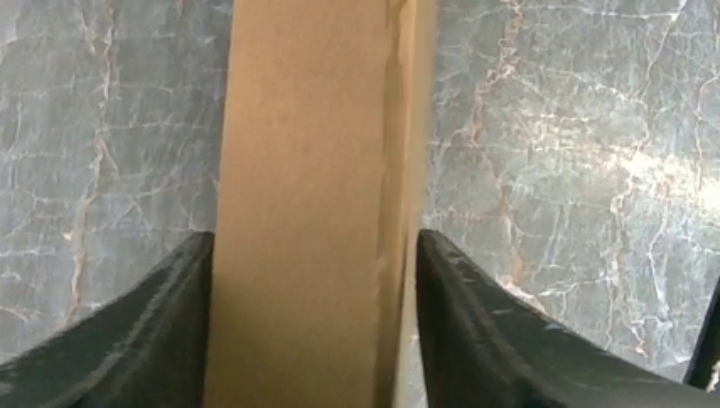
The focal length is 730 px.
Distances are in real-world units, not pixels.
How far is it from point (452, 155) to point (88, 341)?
0.176 metres

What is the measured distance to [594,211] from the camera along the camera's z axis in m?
0.249

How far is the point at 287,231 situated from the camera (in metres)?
0.130

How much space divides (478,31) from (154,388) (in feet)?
0.632

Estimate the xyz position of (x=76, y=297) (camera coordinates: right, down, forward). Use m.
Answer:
(-0.100, 0.033, 0.253)

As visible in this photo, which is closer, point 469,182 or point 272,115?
point 272,115

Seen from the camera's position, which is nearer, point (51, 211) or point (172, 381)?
point (172, 381)

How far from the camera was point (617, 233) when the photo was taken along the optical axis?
248 millimetres

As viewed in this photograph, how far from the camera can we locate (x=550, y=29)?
0.827ft

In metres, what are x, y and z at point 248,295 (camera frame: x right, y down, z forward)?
(-0.020, 0.016, 0.131)

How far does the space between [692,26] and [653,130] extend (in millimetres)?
39

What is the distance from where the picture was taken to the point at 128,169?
0.255 meters

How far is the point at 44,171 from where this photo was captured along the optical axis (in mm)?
256

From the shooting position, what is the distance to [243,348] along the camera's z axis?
0.427ft

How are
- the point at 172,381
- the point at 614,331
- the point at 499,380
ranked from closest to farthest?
the point at 499,380 < the point at 172,381 < the point at 614,331

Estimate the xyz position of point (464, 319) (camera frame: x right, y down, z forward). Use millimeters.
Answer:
(14, 16, 102)

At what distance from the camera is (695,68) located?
25.0cm

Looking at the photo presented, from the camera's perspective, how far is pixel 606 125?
250 mm

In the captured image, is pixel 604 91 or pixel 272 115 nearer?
pixel 272 115

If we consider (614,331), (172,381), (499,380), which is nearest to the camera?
(499,380)

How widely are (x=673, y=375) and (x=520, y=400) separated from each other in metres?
0.194

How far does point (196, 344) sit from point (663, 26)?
0.666 ft

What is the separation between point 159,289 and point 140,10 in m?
0.176
